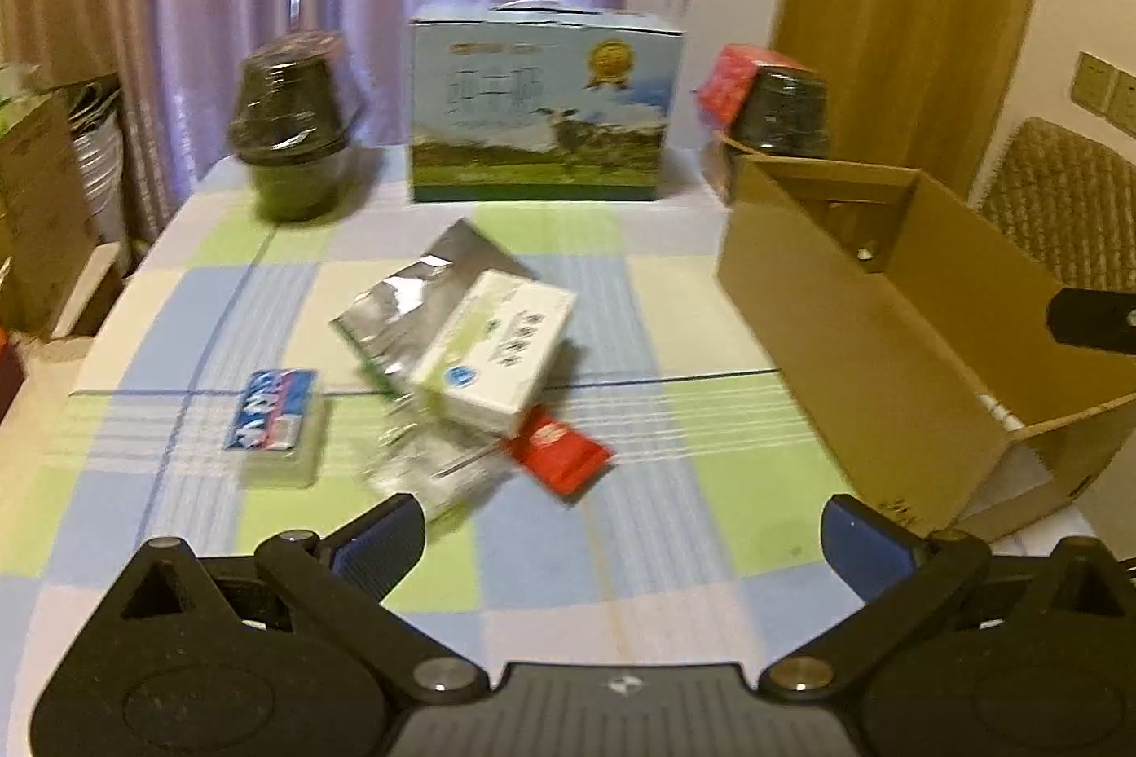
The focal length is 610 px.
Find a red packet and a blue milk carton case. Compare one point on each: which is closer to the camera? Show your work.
Red packet: at (558, 457), depth: about 36.3 cm
Blue milk carton case: at (547, 106), depth: about 57.8 cm
Depths: 36.3 < 57.8
Closer: red packet
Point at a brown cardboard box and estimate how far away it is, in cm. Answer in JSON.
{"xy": [847, 322], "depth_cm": 38.2}
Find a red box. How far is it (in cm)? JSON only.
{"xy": [730, 75], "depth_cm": 64.3}
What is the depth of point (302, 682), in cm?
5.3
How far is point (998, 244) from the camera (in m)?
0.47
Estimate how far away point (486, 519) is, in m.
0.34
